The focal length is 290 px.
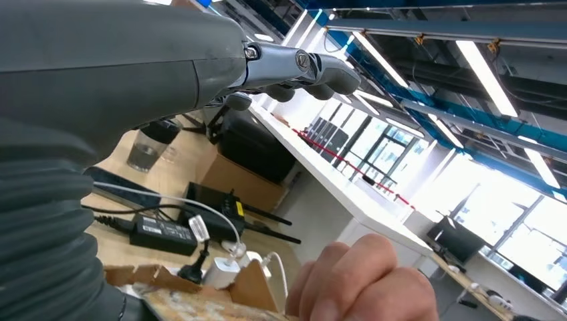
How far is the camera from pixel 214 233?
1.949 feet

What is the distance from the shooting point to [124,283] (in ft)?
1.01

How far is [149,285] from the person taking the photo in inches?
12.68
